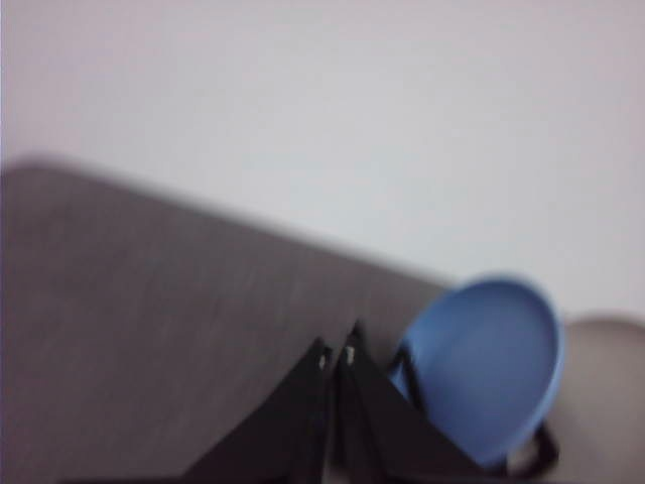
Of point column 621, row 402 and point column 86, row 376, point column 86, row 376 is lower.
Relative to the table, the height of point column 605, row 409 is 11.4 centimetres.
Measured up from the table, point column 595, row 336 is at 15.6 centimetres.
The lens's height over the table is 32.2 centimetres.
